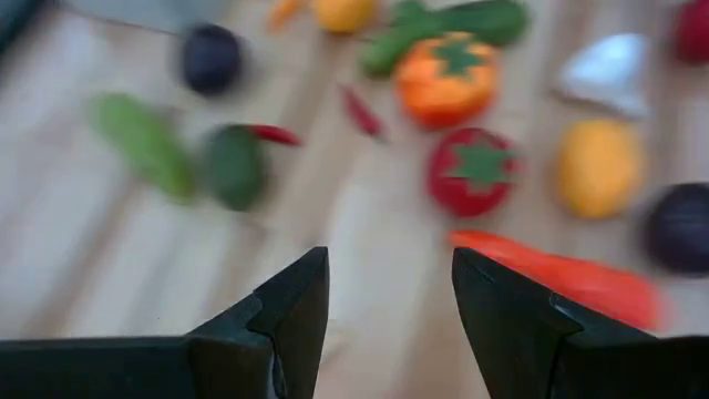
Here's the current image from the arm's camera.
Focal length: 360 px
[request] From the jaws, how far left or right is the red tomato at 473,165? Report lengths in inches. Positive means right.
[reply] +3
[request] Does the end effector have to travel left to line up with the yellow lemon at 602,159?
[reply] no
[request] Distance of the red chili pepper at 368,122 from the gripper fingertips? Report lengths in inches.
[reply] 9
